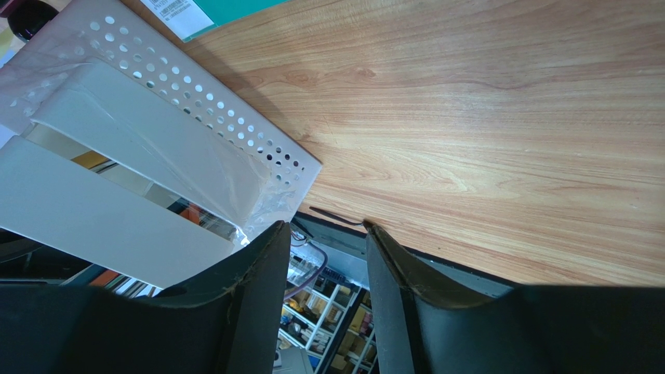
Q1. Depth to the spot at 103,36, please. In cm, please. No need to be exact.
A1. 20 cm.

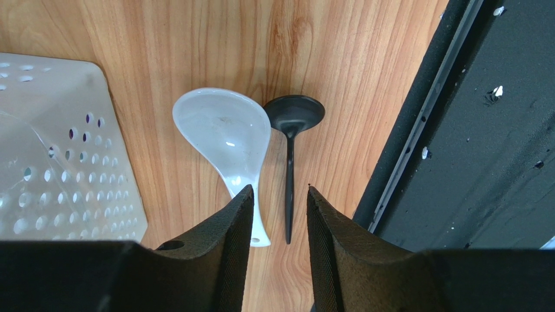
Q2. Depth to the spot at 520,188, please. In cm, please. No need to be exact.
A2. 17 cm.

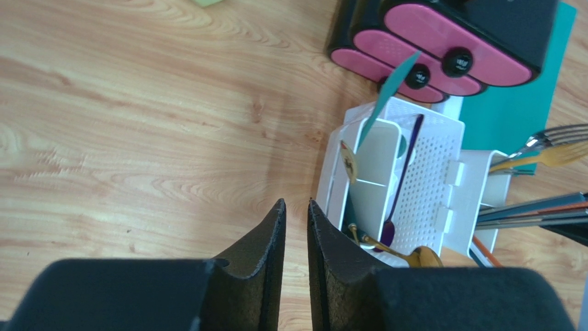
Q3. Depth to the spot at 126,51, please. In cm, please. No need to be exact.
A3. 34 cm.

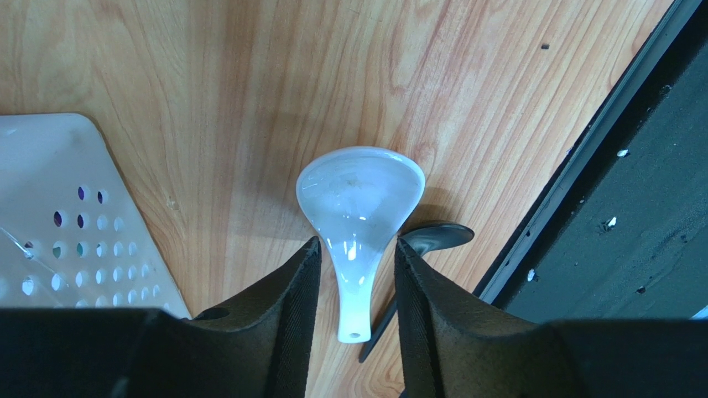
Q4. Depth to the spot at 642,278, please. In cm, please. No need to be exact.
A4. 19 cm.

